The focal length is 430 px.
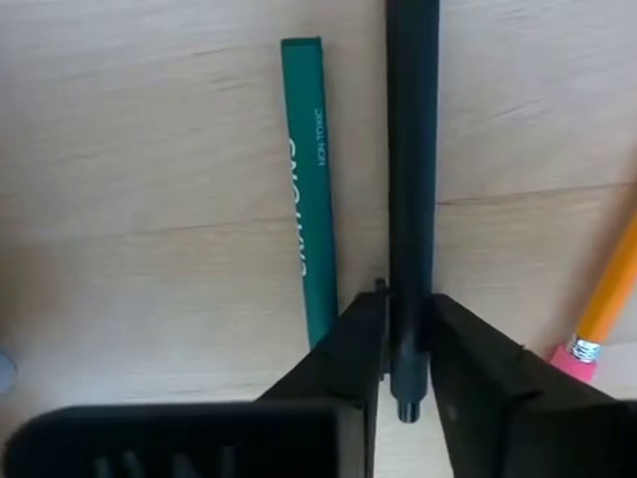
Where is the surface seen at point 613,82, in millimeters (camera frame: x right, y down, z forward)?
(60, -32, 81)

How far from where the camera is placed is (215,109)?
0.287 feet

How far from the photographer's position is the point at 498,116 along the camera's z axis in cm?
8.5

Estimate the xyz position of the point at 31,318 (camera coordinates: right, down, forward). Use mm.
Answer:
(-68, 19, 109)

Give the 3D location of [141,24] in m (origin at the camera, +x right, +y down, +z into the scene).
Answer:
(-0.032, -0.039, 0.082)

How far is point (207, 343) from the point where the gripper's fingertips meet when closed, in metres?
0.049

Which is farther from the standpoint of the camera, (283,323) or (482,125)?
(283,323)

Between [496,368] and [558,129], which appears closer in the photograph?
[496,368]

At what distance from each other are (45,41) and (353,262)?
0.073m

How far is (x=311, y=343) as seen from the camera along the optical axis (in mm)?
105

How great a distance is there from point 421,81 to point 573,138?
0.037 metres

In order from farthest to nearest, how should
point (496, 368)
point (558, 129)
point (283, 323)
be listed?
1. point (283, 323)
2. point (558, 129)
3. point (496, 368)

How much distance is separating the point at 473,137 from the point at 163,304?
0.265 feet

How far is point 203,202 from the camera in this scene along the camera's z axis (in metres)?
0.096

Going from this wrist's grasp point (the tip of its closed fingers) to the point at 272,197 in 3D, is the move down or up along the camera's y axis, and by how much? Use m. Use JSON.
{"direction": "up", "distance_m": 0.029}

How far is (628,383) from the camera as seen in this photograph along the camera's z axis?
113 mm

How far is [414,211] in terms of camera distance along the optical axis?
90 mm

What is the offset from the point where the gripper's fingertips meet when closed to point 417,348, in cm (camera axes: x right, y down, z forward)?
(0.3, 0.6, -0.7)

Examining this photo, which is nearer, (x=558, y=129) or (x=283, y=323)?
(x=558, y=129)

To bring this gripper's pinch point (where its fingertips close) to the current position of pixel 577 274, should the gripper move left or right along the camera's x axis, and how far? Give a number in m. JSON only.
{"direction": "right", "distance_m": 0.042}

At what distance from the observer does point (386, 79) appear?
0.271 ft

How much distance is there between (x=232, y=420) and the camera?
36 millimetres

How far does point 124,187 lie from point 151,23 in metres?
0.033

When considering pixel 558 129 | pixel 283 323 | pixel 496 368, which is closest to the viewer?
pixel 496 368

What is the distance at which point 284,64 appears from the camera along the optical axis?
7.9 cm

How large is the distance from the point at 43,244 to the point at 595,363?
0.447 ft

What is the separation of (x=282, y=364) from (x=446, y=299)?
4.6cm
